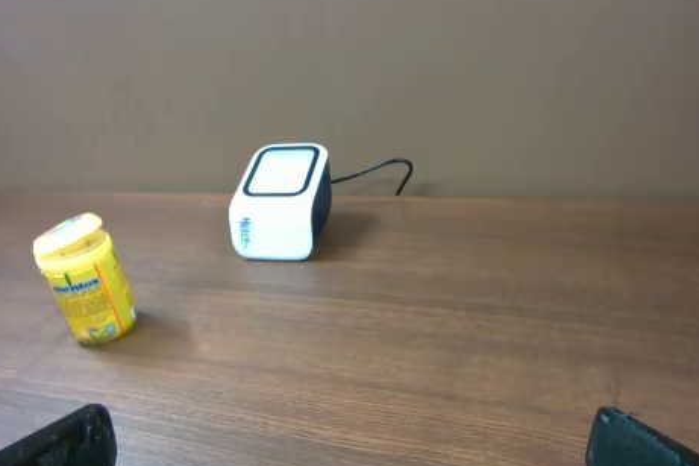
Does a forward translation of 80 cm leave the gripper's fingertips short of the point level with the white scanner? Return a boolean. -> False
Keeping the white scanner fixed, does the gripper need to slide rightward to come in line with it? Return a boolean. -> False
Which lateral direction increases the gripper's distance from the yellow container @ (x=75, y=252)? -> right
